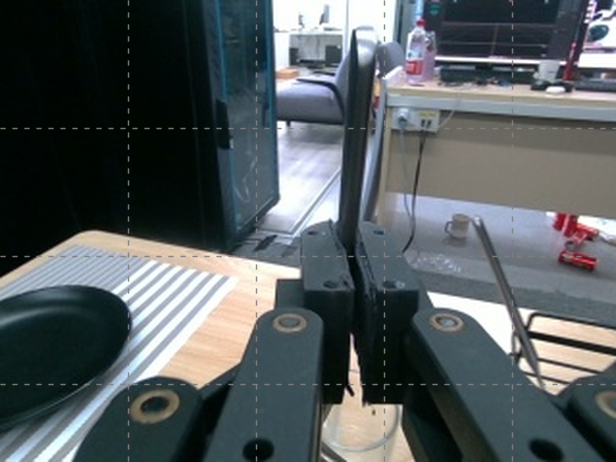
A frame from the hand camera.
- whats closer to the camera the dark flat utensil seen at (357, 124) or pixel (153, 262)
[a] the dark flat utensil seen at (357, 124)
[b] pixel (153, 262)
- a
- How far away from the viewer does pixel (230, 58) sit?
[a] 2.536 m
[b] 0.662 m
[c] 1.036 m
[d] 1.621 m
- d
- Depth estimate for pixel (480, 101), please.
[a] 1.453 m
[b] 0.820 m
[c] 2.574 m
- a
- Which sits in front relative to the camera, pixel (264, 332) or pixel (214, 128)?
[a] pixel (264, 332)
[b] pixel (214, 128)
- a
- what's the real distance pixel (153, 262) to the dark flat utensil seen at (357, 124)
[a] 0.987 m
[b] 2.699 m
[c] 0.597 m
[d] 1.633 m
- c
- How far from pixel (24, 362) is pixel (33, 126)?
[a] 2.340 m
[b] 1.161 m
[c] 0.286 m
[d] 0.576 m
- b
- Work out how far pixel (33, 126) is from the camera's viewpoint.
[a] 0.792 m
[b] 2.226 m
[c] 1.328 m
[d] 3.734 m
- c
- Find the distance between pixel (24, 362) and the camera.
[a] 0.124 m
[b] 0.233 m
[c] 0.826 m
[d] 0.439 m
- d
